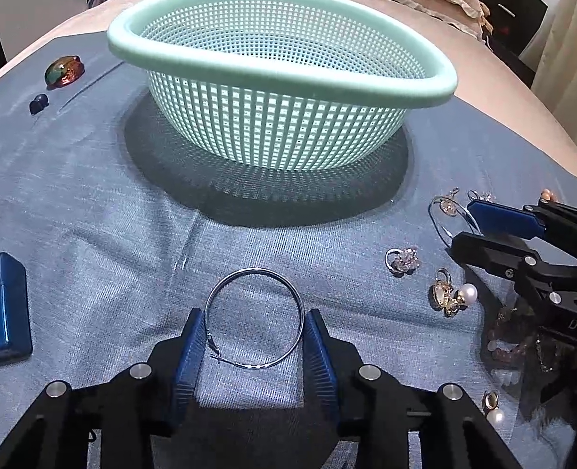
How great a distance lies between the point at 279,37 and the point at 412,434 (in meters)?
0.297

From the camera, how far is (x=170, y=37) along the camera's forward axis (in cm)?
16.4

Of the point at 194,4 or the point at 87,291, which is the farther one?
the point at 194,4

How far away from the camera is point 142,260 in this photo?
117mm

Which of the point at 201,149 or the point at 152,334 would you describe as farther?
the point at 201,149

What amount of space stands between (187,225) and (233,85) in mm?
70

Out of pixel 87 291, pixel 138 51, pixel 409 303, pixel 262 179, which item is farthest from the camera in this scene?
pixel 262 179

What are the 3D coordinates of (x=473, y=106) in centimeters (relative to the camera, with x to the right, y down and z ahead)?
(24.7, -16.7, 29.9)

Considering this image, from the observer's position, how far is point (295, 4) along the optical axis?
0.197 m

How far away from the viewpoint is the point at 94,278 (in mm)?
110

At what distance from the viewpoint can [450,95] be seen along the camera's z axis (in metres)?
0.110

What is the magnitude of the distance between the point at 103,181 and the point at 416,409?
174 millimetres

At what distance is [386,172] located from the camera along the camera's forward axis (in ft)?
0.580

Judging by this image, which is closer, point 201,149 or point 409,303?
point 409,303

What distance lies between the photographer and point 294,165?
14.5cm

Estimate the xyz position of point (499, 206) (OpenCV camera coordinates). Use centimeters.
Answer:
(14.1, -1.9, 15.5)

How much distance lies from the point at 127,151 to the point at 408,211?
17.1 cm

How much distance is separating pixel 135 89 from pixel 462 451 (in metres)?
0.276

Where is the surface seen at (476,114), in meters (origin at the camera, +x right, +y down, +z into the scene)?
(0.239, -0.149, 0.286)

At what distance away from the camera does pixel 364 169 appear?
0.566 feet

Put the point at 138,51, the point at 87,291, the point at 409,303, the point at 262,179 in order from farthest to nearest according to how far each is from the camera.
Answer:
the point at 262,179, the point at 409,303, the point at 87,291, the point at 138,51

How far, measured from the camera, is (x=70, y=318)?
9.9 cm

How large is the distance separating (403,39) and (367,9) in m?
0.049
